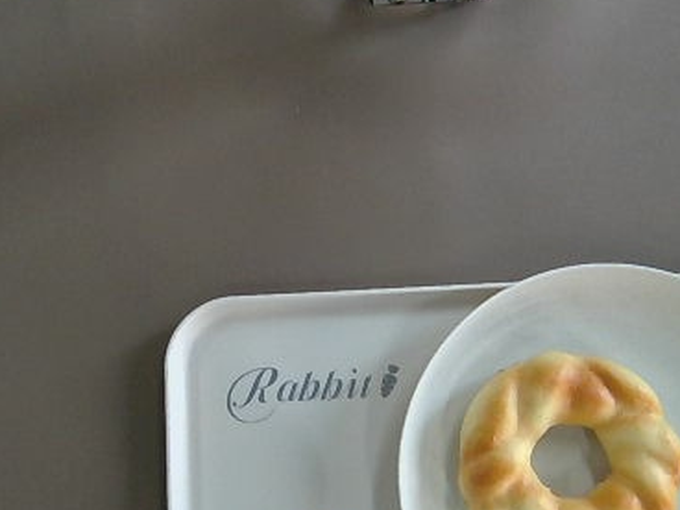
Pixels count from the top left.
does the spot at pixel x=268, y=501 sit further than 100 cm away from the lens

No.

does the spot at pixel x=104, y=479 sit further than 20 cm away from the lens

Yes.

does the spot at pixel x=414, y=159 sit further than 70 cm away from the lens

No.

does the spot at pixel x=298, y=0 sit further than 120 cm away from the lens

No.

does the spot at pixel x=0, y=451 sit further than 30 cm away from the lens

Yes.

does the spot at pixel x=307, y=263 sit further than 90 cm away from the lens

No.

